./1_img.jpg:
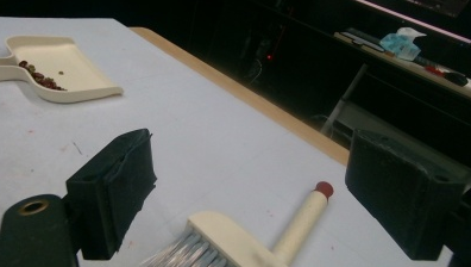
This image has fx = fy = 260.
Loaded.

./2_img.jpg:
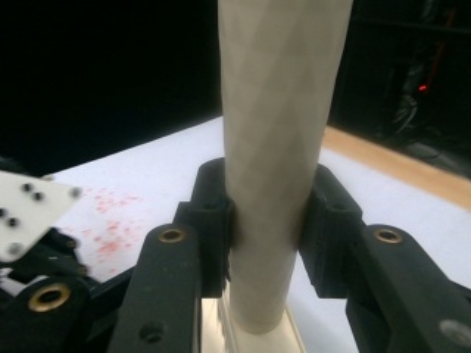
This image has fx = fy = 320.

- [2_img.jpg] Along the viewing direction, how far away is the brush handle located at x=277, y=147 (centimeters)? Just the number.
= 7
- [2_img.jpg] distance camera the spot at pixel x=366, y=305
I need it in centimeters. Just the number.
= 7
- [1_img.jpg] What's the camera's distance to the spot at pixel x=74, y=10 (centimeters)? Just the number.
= 104
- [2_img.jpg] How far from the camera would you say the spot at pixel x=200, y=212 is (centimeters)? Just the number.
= 8
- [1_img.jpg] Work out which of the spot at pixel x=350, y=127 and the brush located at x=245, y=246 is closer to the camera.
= brush located at x=245, y=246
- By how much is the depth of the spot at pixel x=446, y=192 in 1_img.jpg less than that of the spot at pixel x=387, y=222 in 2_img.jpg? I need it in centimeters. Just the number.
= 28
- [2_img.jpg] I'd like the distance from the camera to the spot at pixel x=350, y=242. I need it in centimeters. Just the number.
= 8
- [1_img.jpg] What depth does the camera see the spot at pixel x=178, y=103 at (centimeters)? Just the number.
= 41
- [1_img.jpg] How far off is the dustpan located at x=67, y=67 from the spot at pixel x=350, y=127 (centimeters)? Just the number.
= 160
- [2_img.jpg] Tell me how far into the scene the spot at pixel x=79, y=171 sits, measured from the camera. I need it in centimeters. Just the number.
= 44
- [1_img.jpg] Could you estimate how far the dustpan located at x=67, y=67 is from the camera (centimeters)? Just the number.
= 39
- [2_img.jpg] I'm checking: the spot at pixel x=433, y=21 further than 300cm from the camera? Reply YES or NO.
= NO
